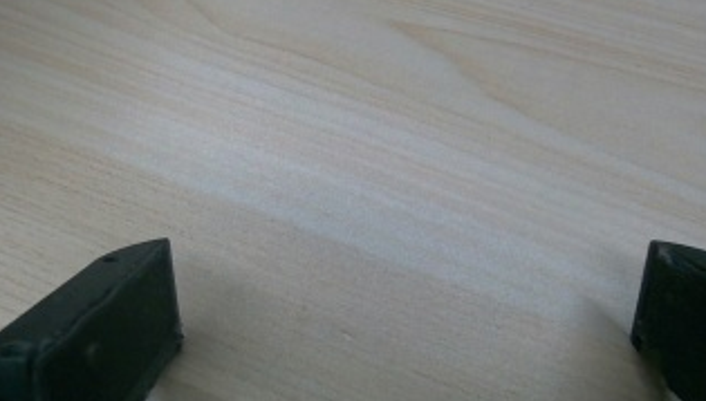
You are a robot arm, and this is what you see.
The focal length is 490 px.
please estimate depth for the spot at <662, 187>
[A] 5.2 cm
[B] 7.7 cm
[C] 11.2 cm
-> [C]
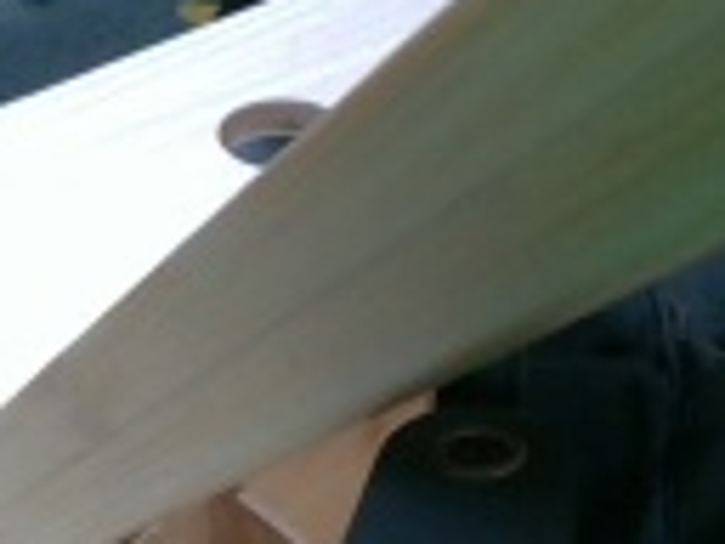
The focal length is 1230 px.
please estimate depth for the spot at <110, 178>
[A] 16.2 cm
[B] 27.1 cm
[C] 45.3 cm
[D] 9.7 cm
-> [C]
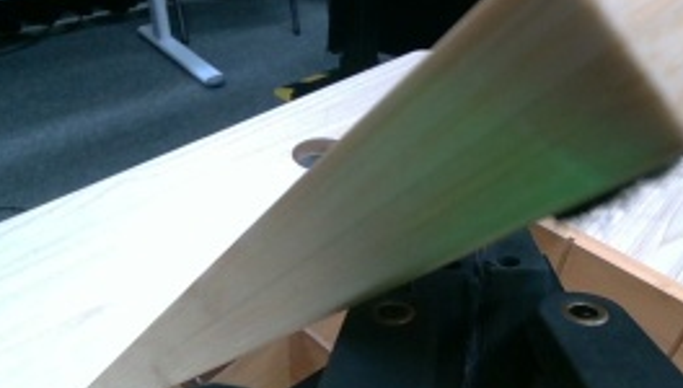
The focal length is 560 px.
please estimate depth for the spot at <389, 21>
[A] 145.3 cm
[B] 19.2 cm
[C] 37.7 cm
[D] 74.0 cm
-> [A]
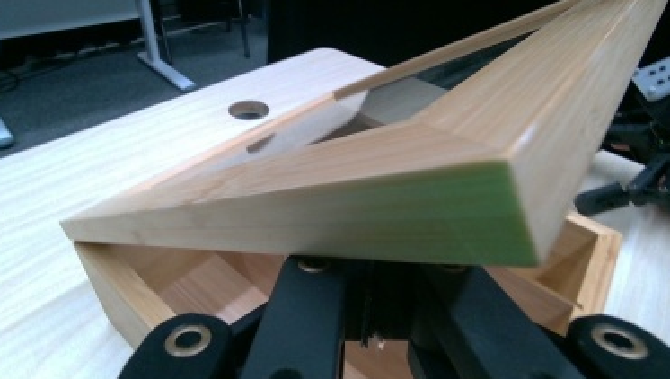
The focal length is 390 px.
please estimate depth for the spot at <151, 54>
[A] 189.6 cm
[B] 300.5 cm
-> [A]
